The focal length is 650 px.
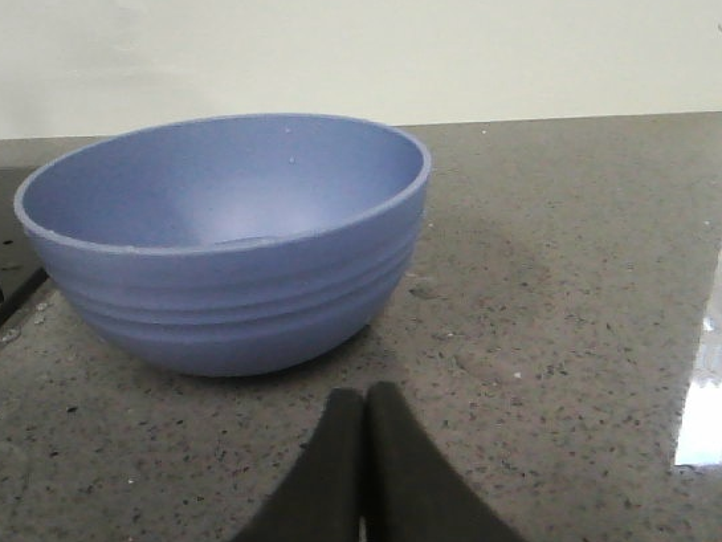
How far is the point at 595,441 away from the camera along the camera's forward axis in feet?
0.691

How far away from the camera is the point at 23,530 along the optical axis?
192 millimetres

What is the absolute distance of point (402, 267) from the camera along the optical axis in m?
0.234

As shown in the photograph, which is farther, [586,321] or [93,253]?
[586,321]

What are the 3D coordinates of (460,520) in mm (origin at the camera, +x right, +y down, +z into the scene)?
(11, 28, 73)

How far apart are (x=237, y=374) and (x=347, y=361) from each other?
0.146 feet

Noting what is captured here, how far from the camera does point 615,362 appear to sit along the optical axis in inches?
9.70

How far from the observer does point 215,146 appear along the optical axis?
0.311m

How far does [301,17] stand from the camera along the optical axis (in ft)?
1.683

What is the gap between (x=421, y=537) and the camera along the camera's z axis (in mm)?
70

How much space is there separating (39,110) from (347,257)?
46.2 centimetres

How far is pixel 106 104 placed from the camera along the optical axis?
551mm

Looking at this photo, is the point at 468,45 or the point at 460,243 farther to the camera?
the point at 468,45

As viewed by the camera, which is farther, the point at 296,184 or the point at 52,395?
the point at 296,184

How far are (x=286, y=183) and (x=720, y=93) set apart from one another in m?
0.403

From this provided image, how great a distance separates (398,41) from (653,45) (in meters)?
0.202

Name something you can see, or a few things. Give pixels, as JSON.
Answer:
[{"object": "light blue bowl", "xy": [223, 235]}]

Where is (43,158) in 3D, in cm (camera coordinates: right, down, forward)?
(-24.8, -8.8, 51.2)
